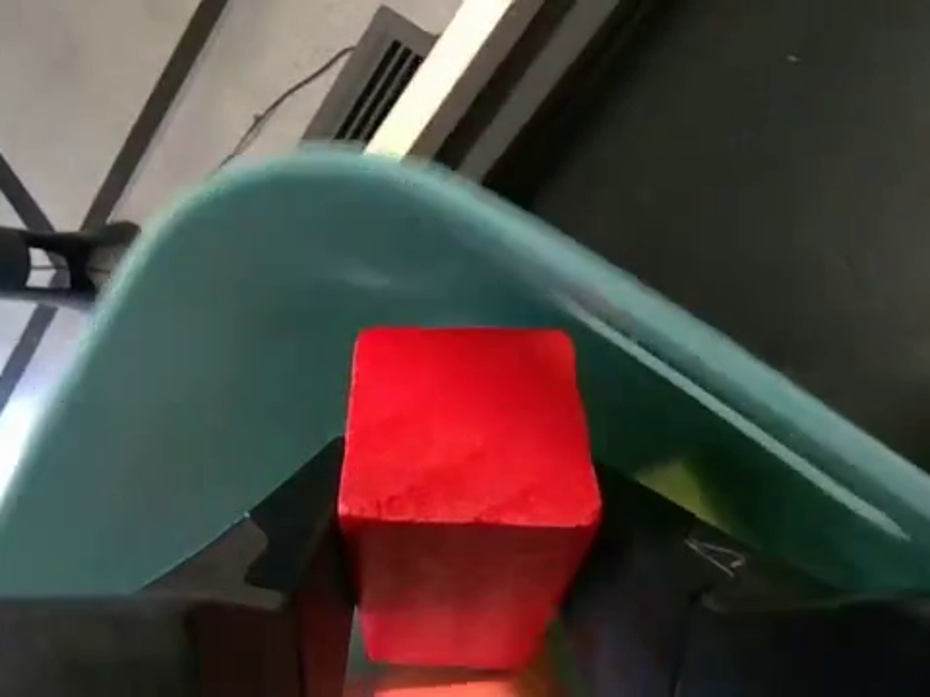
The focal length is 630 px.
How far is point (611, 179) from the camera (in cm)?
12.8
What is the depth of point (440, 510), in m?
0.072
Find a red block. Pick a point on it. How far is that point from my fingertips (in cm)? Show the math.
Where the fingertips would meet: pixel (453, 464), depth ~ 11.0 cm
Red block: pixel (467, 455), depth ~ 7.6 cm
Ahead = object depth - fingertip depth = 7.6 - 11.0 = -3.4 cm
Right of the fingertips ~ -0.1 cm
Down from the fingertips ~ -0.7 cm
Total distance = sqrt(ahead**2 + right**2 + down**2) = sqrt((-3.4)**2 + (-0.1)**2 + (-0.7)**2) = 3.5 cm
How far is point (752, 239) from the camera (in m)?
0.116
